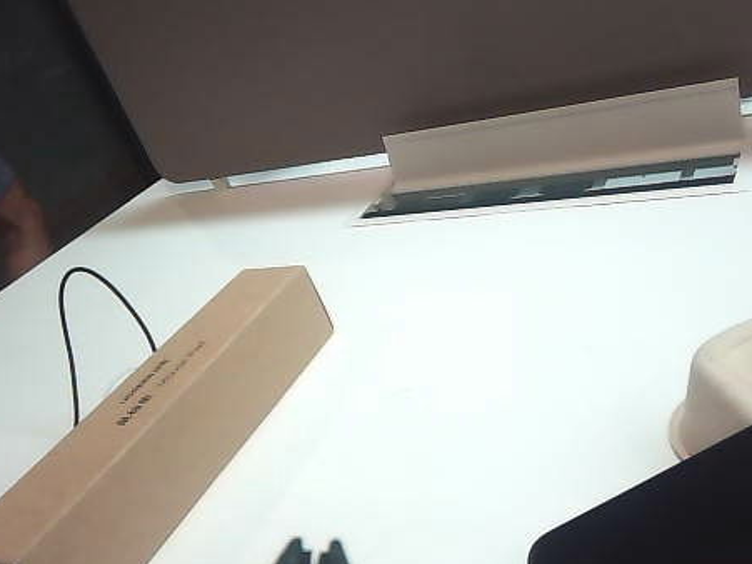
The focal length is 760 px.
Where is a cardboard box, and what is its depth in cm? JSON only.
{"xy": [50, 558], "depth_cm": 40.5}
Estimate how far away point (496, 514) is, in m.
0.40
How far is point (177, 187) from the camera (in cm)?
116.2
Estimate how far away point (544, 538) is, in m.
0.34
